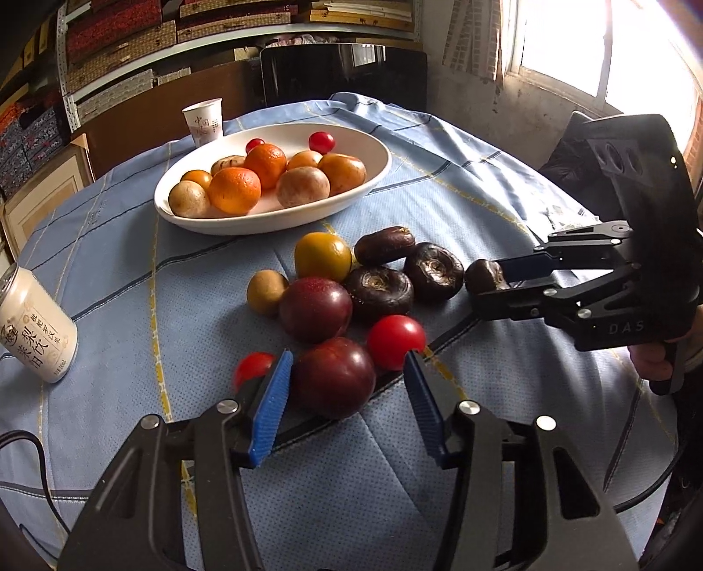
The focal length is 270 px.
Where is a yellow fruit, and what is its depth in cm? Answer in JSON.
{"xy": [323, 257], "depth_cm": 15.8}
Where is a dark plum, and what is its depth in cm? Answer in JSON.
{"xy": [333, 377], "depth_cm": 10.8}
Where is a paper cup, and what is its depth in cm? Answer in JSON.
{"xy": [204, 120], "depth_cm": 33.6}
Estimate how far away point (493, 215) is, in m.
0.23
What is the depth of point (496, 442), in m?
0.06
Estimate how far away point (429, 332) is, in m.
0.16
